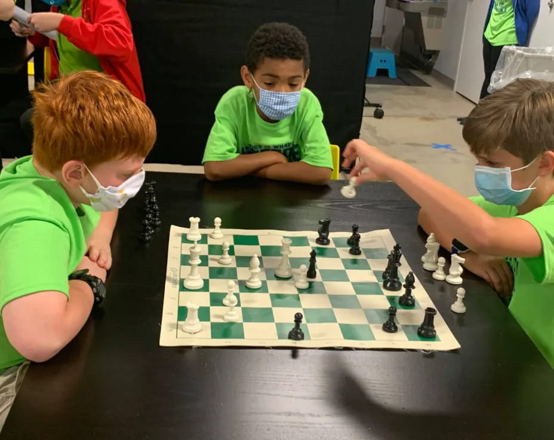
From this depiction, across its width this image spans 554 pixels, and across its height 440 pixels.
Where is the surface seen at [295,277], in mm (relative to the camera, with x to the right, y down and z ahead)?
(42, 132, 1404)

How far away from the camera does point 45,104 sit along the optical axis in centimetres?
120

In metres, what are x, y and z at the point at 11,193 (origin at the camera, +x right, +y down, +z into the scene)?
(-0.51, -0.05, 1.17)

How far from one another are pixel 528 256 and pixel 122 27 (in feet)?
6.99

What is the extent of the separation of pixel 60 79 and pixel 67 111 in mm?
123

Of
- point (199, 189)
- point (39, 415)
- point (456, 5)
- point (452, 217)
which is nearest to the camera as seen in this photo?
point (39, 415)

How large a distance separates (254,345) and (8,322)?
426 millimetres

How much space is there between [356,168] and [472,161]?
3199mm

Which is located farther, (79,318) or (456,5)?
(456,5)

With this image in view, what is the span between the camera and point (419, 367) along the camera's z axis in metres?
1.11

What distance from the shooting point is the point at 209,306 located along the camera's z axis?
1.25 m

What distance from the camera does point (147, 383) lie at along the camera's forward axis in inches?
39.6

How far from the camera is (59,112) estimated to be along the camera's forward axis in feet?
3.88

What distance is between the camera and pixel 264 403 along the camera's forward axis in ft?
3.22

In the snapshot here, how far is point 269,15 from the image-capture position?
3.58m

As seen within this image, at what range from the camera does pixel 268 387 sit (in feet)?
3.35

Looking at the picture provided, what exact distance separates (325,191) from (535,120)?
0.78 metres

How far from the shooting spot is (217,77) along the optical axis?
372 cm

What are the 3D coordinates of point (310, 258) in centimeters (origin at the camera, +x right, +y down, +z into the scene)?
(8, 9, 143)

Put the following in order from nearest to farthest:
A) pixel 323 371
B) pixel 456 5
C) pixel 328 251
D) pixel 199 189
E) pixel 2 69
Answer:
pixel 323 371
pixel 328 251
pixel 199 189
pixel 2 69
pixel 456 5

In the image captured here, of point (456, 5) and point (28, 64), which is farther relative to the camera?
point (456, 5)

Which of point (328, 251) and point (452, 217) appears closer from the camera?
point (452, 217)

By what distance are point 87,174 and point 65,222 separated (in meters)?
0.12
